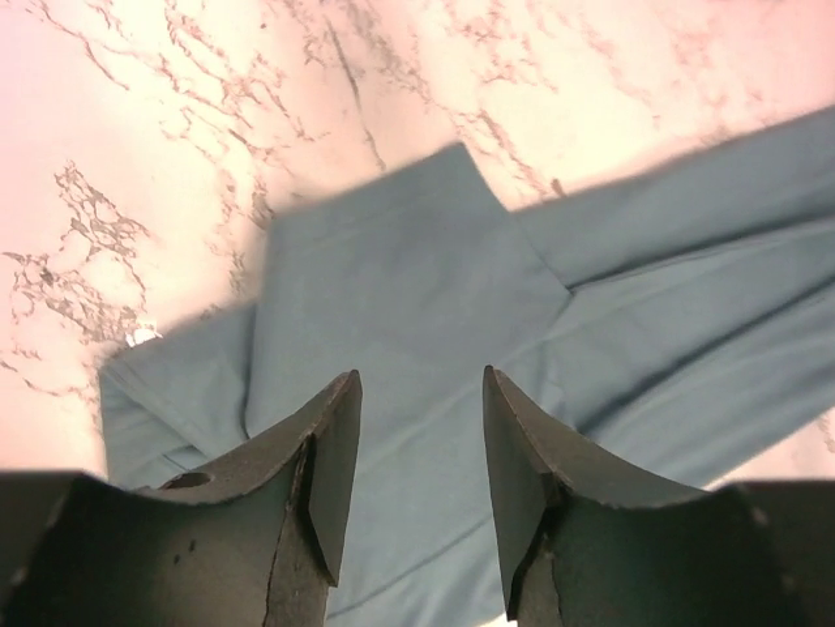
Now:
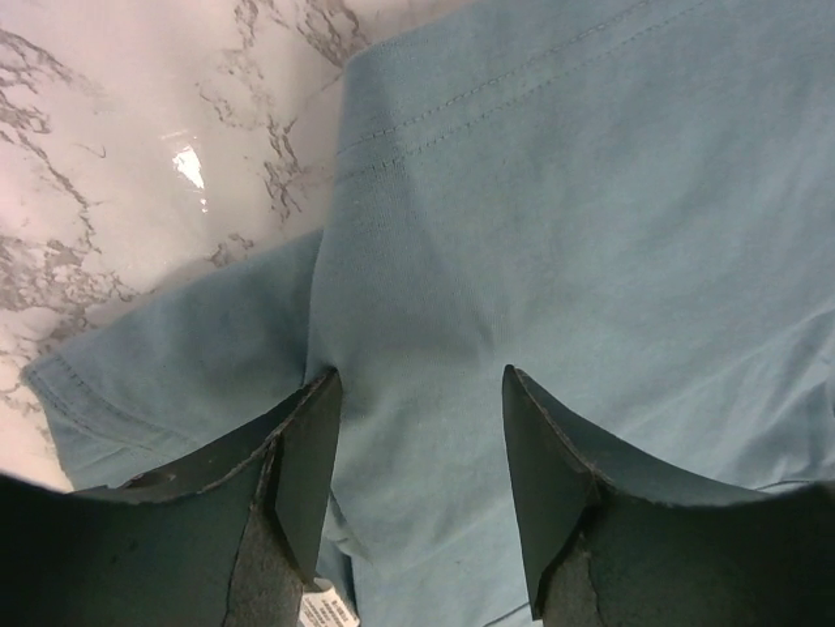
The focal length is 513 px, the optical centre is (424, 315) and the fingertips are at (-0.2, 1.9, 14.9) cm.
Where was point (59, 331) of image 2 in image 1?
[117, 354]
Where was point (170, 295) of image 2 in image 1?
[178, 334]
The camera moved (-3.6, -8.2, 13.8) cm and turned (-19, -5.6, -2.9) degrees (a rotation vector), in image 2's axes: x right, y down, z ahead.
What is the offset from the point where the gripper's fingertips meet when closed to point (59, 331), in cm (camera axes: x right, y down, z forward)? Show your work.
Same point in image 1: (117, 354)
Lens distortion: small
Corrected for the turn = (117, 354) rotated by (19, 5.6, 2.9) degrees = (175, 169)
Parallax in y = 169 - 331 = -162 px
Pixels from centre = 169 - 315 = -146 px
Depth = (focal length * move down - pixels from centre * move ahead) / parallax = (513 * (-8.2) - (-146) * 13.8) / (-162) = (-4206.6 - (-2014.8)) / (-162) = -2191.8 / (-162) = 13.5 cm
Right of the camera = (x - centre x) * depth / focal length = (59 - 424) * 13.5 / 513 = -9.6 cm
Down from the camera = (y - centre y) * depth / focal length = (331 - 315) * 13.5 / 513 = 0.4 cm
Offset = (right, down, depth) - fingertips = (-9.6, 0.4, 13.5) - (-0.2, 1.9, 14.9) = (-9.4, -1.5, -1.4) cm
Would closing now pinch that exact spot? no
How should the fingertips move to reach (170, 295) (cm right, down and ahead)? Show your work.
Same point in image 1: (178, 334)
Lens distortion: small
Corrected for the turn = (178, 334) rotated by (19, 5.6, 2.9) degrees = (231, 151)
Parallax in y = 151 - 295 = -144 px
Pixels from centre = 151 - 315 = -164 px
Depth = (focal length * move down - pixels from centre * move ahead) / parallax = (513 * (-8.2) - (-164) * 13.8) / (-144) = (-4206.6 - (-2263.2)) / (-144) = -1943.4 / (-144) = 13.5 cm
Right of the camera = (x - centre x) * depth / focal length = (170 - 424) * 13.5 / 513 = -6.7 cm
Down from the camera = (y - centre y) * depth / focal length = (295 - 315) * 13.5 / 513 = -0.5 cm
Offset = (right, down, depth) - fingertips = (-6.7, -0.5, 13.5) - (-0.2, 1.9, 14.9) = (-6.5, -2.4, -1.4) cm
Would closing now pinch that exact spot? no
